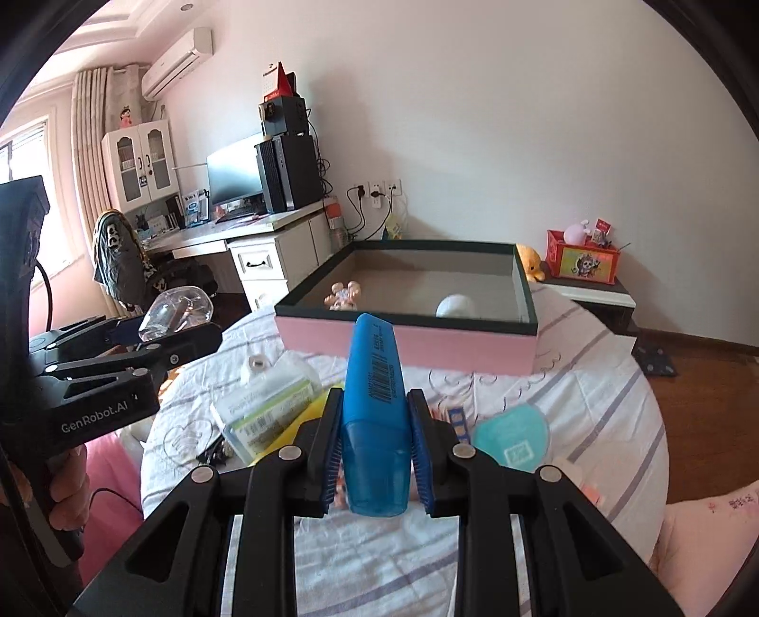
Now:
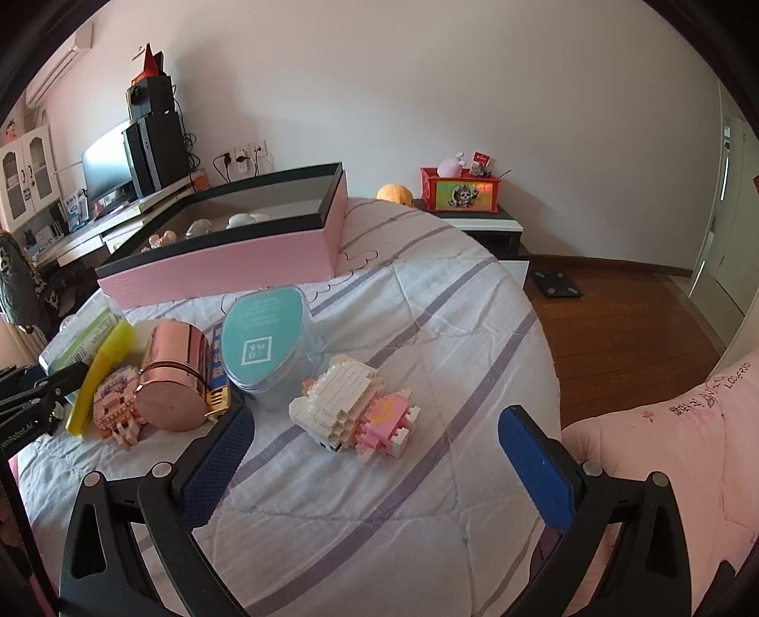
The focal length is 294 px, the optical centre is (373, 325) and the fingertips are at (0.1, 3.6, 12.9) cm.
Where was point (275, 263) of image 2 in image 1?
[487, 355]
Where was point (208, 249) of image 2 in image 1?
[419, 328]
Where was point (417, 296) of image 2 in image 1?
[595, 405]
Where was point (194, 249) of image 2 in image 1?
[402, 324]
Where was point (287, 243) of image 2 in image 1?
[502, 342]
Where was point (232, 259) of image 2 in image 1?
[444, 342]
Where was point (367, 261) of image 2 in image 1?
[554, 363]
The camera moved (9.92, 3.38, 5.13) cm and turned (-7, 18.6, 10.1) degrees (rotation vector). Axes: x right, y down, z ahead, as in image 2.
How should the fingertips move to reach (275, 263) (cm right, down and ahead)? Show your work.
Match in image 1: (487, 355)
Lens distortion: too large to triangulate
Depth by eye ~ 22.6 cm
Right of the camera ~ -8.0 cm
Down from the camera ~ -5.0 cm
From the fingertips = (right, down, depth) - fingertips = (-8.0, -5.0, 22.6) - (0.1, 3.6, 12.9) = (-8.1, -8.6, 9.7) cm
Between the fingers? no
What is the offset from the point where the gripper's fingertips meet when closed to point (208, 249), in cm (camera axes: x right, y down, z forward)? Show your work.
Match in image 1: (419, 328)
Lens distortion: too large to triangulate
Depth by eye ~ 21.2 cm
Right of the camera ~ -13.9 cm
Down from the camera ~ -6.4 cm
From the fingertips = (right, down, depth) - fingertips = (-13.9, -6.4, 21.2) - (0.1, 3.6, 12.9) = (-14.0, -10.0, 8.3) cm
Between the fingers? no
